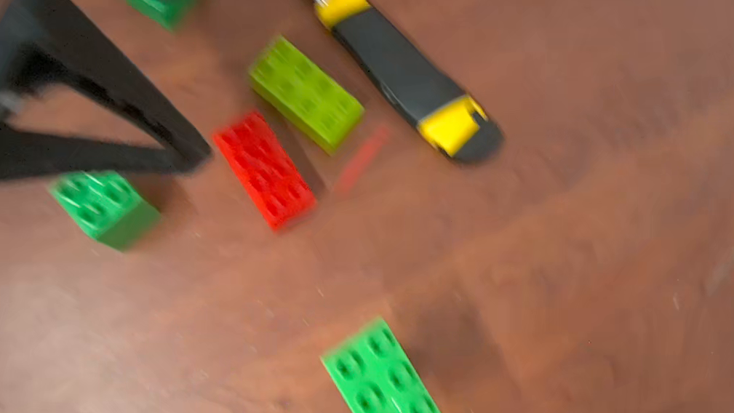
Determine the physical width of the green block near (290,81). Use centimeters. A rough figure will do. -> 4
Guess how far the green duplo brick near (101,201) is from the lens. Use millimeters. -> 260
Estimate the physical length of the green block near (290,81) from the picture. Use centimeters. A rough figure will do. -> 7
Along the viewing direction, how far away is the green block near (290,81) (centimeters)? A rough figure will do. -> 30
